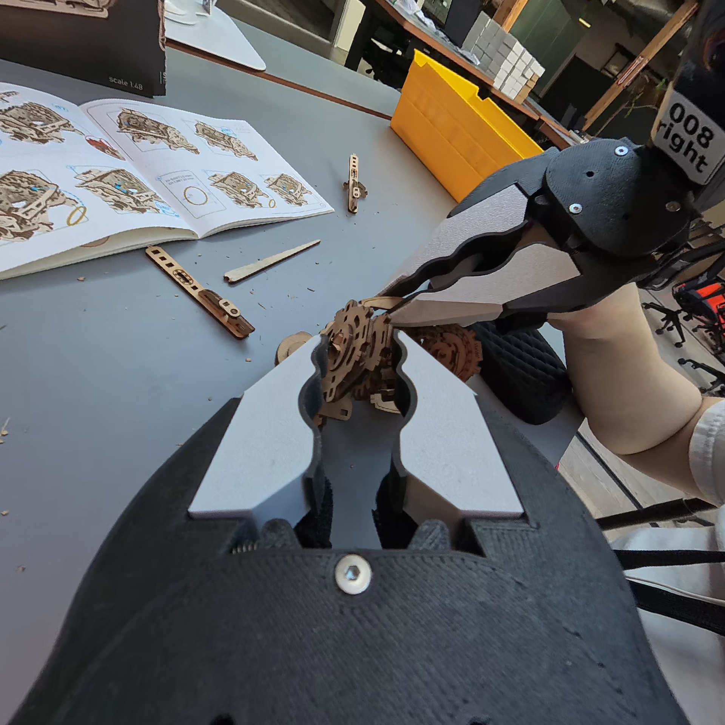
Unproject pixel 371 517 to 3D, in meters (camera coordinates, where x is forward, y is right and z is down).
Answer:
(0.171, 0.005, 0.087)

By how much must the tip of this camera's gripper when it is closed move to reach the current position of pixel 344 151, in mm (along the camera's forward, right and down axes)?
(255, -23, -268)

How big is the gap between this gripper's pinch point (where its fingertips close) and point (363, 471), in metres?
0.086

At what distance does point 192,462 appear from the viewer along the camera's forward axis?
0.242ft

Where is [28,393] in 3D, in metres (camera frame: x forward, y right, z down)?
(0.130, -0.143, 0.013)

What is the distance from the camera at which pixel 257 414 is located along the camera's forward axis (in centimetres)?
8.7

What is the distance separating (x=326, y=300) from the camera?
245 millimetres

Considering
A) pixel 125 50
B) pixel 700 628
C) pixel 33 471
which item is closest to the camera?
pixel 33 471

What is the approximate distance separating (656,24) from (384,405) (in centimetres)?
848.0

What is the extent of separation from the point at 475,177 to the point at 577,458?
5.474 feet

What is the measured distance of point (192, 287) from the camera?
0.192m

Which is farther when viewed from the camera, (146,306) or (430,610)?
(146,306)

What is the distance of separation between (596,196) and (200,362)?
229 mm

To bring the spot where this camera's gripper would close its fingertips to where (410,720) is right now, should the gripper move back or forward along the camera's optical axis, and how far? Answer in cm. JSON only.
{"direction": "back", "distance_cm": 11.6}

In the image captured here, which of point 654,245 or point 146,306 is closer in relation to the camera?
point 654,245

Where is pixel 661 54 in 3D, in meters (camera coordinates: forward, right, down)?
(4.885, 4.800, -4.952)

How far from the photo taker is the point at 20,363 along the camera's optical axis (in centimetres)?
13.4

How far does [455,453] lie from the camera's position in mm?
75

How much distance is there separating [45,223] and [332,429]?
0.188 metres

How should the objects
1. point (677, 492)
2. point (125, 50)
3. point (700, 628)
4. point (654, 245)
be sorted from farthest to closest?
point (677, 492) → point (125, 50) → point (700, 628) → point (654, 245)

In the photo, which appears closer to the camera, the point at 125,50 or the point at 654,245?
the point at 654,245

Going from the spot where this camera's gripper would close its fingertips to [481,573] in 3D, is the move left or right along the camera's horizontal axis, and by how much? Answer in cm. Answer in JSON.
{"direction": "right", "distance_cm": 2.0}

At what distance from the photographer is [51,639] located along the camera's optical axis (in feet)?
0.331

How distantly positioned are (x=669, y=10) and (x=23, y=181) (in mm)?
8671

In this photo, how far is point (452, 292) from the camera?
16.1 cm

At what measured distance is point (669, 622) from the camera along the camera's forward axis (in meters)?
0.181
